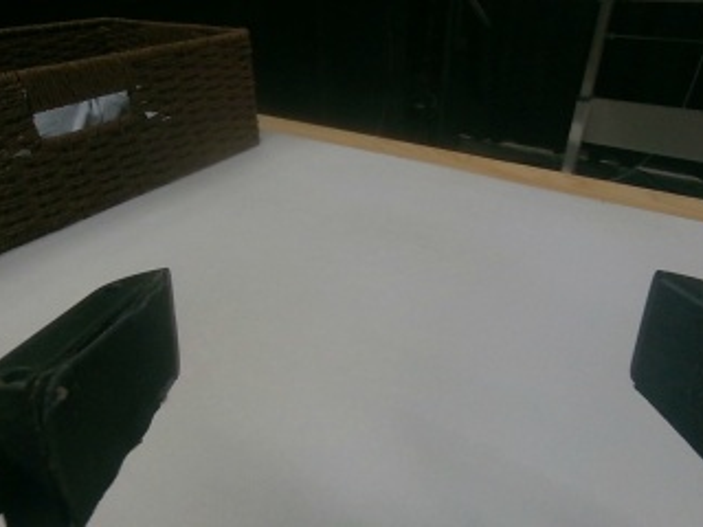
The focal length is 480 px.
the point at (484, 181) depth (from camera):
449 mm
nearer the camera, the point at (662, 306) or the point at (523, 471):
the point at (662, 306)
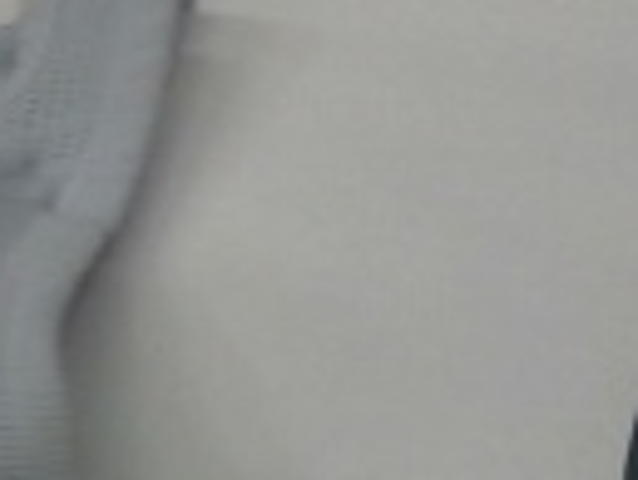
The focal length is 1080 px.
the point at (506, 66) depth (from camera):
291 mm
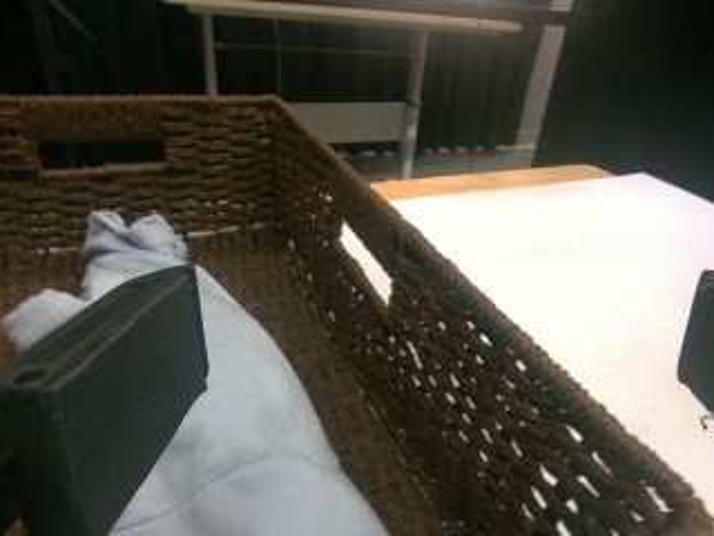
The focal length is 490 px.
the point at (338, 387) depth (from camera):
287 mm
